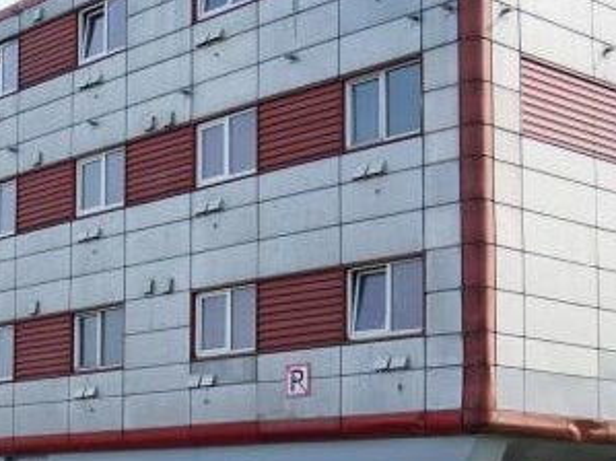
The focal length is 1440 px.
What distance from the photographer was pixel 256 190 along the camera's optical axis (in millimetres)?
20118

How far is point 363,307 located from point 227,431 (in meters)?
2.57

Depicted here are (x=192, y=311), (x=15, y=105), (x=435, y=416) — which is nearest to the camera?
(x=435, y=416)

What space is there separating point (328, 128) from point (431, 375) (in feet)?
12.4

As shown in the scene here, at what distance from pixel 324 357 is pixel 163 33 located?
6.10m

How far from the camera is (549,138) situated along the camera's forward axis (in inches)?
745

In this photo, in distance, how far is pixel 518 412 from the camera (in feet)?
57.3

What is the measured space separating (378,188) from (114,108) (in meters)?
5.62

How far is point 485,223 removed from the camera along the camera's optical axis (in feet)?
57.8

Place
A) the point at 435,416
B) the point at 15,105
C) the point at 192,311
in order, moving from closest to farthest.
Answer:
1. the point at 435,416
2. the point at 192,311
3. the point at 15,105

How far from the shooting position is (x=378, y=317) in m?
18.6

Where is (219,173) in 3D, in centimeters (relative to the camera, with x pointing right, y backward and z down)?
(-127, -2079, -81)

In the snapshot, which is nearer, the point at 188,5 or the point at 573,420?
the point at 573,420

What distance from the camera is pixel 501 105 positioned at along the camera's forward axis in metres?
18.3

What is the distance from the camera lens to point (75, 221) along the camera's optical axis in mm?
22769

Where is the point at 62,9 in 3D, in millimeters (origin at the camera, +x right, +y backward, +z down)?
(-4034, -23750, -3665)

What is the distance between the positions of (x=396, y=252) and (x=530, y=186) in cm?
181

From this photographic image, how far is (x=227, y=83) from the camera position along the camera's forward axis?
20869 millimetres

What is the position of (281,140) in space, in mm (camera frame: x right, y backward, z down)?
(-382, -19981, -1218)

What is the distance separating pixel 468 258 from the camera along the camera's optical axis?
1752cm

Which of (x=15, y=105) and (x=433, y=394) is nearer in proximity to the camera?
(x=433, y=394)

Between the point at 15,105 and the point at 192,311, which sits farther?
the point at 15,105

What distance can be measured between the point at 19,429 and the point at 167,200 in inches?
187
